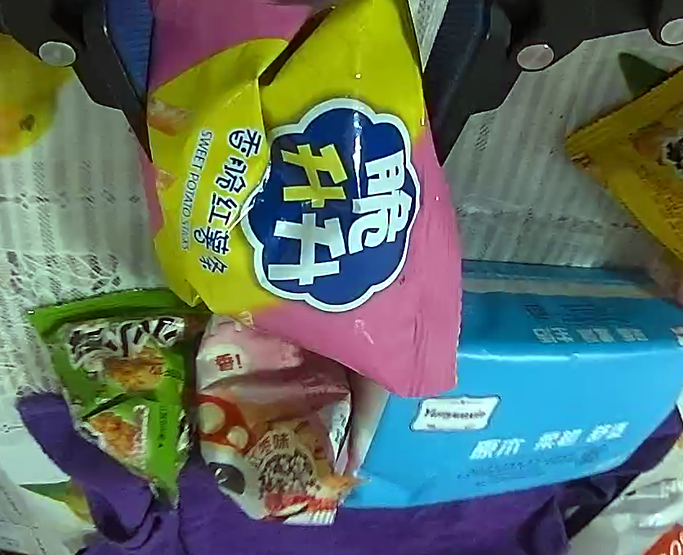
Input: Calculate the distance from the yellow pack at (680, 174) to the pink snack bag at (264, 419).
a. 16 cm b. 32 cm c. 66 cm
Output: a.
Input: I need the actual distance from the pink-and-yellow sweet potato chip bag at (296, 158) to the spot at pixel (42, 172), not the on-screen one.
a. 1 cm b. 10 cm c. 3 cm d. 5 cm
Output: b.
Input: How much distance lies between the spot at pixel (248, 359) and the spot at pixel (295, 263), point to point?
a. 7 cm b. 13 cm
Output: a.
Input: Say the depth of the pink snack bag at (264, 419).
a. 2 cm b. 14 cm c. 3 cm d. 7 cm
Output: b.
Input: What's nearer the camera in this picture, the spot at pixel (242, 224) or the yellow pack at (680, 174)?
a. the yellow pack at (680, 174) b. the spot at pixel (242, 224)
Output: b.
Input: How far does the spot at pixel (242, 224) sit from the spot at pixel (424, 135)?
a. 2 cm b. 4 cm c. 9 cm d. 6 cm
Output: b.
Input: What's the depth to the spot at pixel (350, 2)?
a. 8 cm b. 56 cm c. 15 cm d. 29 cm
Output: a.
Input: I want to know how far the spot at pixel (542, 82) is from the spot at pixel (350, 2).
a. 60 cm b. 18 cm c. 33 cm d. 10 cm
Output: d.
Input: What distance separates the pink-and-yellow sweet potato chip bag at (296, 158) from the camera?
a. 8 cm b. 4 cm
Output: a.
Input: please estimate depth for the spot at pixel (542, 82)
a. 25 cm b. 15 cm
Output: b.
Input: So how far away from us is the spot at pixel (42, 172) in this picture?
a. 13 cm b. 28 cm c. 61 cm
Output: a.
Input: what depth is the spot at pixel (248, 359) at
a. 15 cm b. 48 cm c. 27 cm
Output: a.
